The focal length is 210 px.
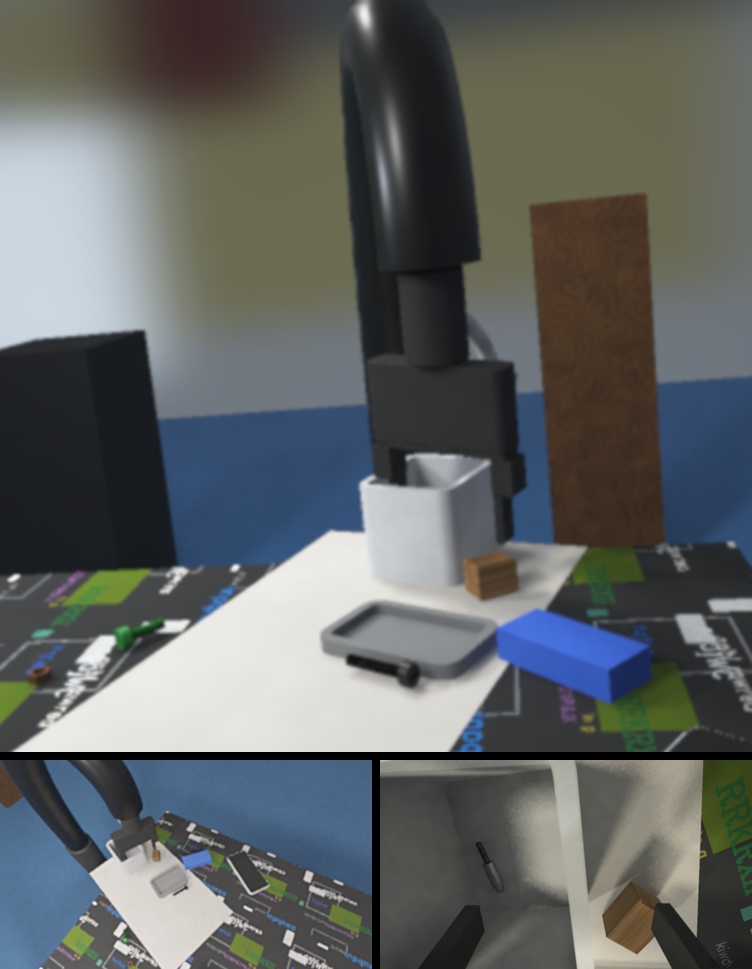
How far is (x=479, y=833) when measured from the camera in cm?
12.8

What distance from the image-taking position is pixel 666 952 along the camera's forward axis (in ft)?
0.298

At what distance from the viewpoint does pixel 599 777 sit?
0.117m

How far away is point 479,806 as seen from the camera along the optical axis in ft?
0.403

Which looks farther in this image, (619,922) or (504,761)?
(619,922)

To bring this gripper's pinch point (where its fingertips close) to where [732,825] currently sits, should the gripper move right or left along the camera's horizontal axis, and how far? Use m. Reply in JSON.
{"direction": "right", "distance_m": 0.097}

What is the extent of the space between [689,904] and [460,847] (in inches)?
6.09

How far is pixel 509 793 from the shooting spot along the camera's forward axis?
4.70 inches

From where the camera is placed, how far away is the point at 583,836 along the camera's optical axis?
0.424 ft

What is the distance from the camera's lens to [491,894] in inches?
5.64

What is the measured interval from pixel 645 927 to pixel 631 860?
41 mm

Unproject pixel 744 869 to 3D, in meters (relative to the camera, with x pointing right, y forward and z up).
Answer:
(0.112, 0.132, -0.003)

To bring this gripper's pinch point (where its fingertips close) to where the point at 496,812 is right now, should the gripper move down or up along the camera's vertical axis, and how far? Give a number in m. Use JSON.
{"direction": "up", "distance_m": 0.056}

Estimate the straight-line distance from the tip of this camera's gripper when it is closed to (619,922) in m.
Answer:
0.034

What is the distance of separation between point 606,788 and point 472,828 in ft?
0.273

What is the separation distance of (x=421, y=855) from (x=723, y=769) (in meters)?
0.161

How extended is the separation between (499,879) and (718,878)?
0.140m

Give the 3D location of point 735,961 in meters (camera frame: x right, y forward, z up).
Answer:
(0.128, 0.157, -0.073)

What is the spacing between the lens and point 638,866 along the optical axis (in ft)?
0.440

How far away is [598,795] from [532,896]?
0.077m

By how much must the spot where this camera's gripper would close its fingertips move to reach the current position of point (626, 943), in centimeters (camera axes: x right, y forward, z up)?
(3.5, 1.7, -2.1)

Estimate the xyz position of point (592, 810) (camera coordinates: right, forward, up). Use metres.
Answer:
(0.016, 0.123, 0.032)

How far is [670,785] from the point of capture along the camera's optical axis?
0.383 feet

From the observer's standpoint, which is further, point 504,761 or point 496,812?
point 496,812
